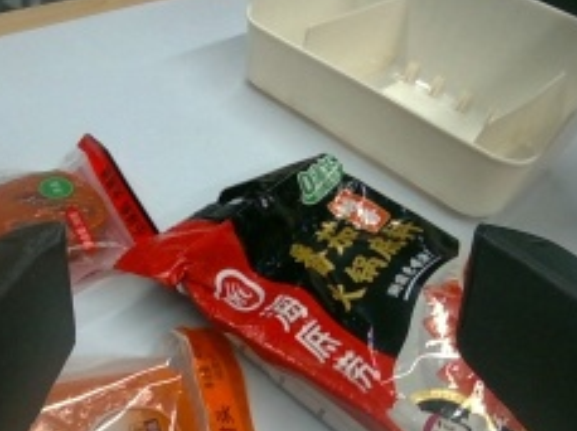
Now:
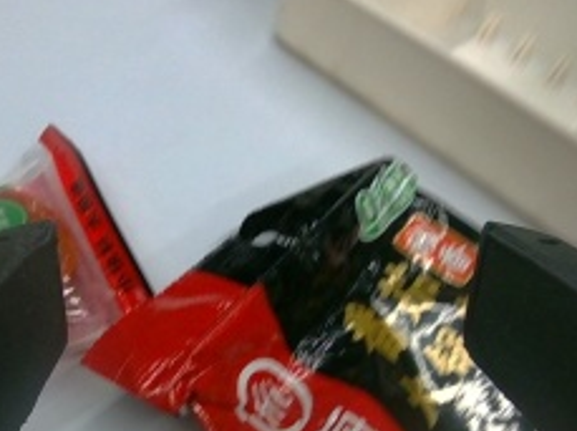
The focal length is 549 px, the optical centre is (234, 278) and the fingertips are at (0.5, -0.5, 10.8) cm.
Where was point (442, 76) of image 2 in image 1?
[367, 104]
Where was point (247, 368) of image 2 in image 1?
[222, 272]
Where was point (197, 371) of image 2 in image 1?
[189, 263]
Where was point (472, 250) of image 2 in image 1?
[381, 213]
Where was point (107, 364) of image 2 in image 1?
[129, 266]
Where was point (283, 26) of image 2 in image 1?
[251, 72]
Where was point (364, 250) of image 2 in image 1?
[306, 210]
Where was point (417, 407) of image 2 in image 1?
[338, 300]
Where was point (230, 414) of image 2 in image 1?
[210, 294]
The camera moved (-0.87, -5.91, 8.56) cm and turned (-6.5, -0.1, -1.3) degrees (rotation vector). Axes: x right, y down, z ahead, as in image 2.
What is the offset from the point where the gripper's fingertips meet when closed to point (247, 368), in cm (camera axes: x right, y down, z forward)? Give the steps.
Match in image 1: (222, 272)
Lens distortion: small
With the camera's turn undone = (222, 272) rotated by (6.5, 0.1, 1.3) degrees = (224, 209)
Parallax in y = 209 - 368 = -159 px
Pixels from centre = 209 - 278 = -69 px
Depth = (focal length * move down - pixels from centre * move ahead) / parallax = (549 * (-5.91) - (-69) * 8.56) / (-159) = (-3244.59 - (-590.64)) / (-159) = -2653.95 / (-159) = 16.7 cm
Right of the camera = (x - centre x) * depth / focal length = (247 - 234) * 16.7 / 549 = 0.4 cm
Down from the camera = (y - centre y) * depth / focal length = (368 - 278) * 16.7 / 549 = 2.7 cm
Offset = (right, down, depth) - fingertips = (0.4, 2.7, 16.7) - (0.5, -0.5, 10.8) = (-0.1, 3.2, 5.9) cm
Between the fingers? no
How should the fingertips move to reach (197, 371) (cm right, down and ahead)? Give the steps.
Match in image 1: (189, 263)
Lens distortion: small
With the camera's turn undone = (189, 263) rotated by (6.5, 0.1, 1.3) degrees = (191, 199)
Parallax in y = 199 - 371 = -172 px
Pixels from centre = 199 - 278 = -79 px
Depth = (focal length * move down - pixels from centre * move ahead) / parallax = (549 * (-5.91) - (-79) * 8.56) / (-172) = (-3244.59 - (-676.24)) / (-172) = -2568.35 / (-172) = 14.9 cm
Right of the camera = (x - centre x) * depth / focal length = (197 - 234) * 14.9 / 549 = -1.0 cm
Down from the camera = (y - centre y) * depth / focal length = (371 - 278) * 14.9 / 549 = 2.5 cm
Offset = (right, down, depth) - fingertips = (-1.0, 2.5, 14.9) - (0.5, -0.5, 10.8) = (-1.5, 3.0, 4.1) cm
Between the fingers? no
